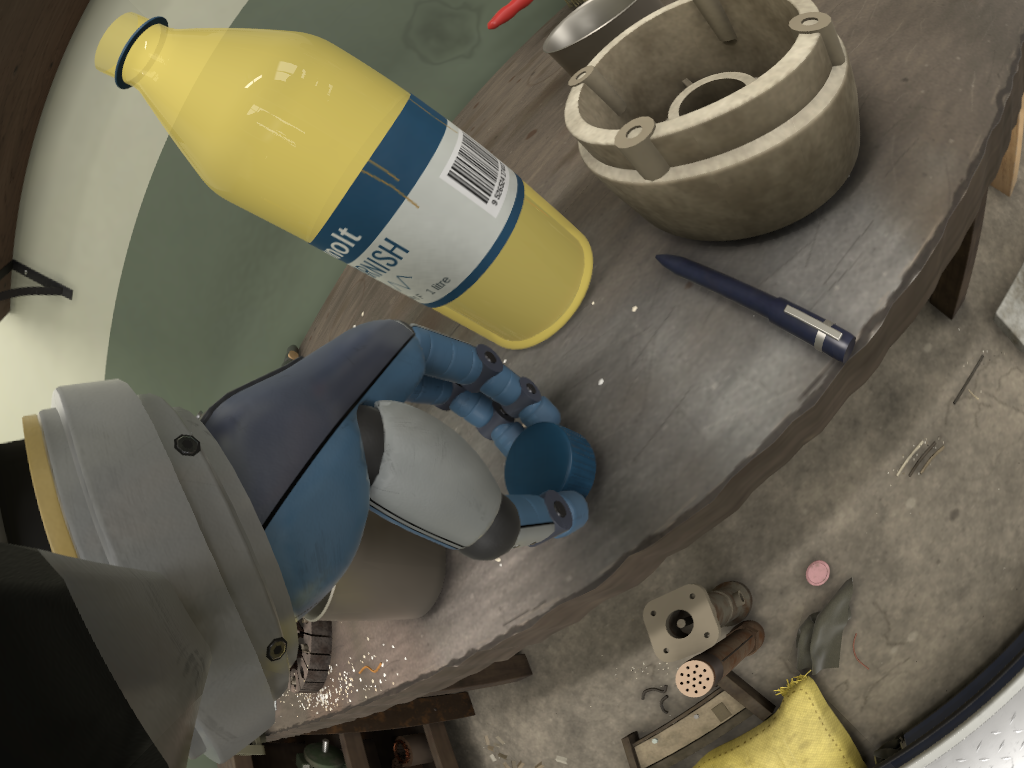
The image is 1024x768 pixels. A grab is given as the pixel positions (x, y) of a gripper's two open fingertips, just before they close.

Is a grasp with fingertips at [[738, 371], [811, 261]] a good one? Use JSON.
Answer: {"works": true}

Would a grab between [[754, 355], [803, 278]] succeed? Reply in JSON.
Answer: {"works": true}

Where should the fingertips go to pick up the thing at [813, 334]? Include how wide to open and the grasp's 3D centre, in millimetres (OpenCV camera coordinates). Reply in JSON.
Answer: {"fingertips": [[720, 331], [762, 266]], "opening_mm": 31, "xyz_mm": [84, -31, 131]}

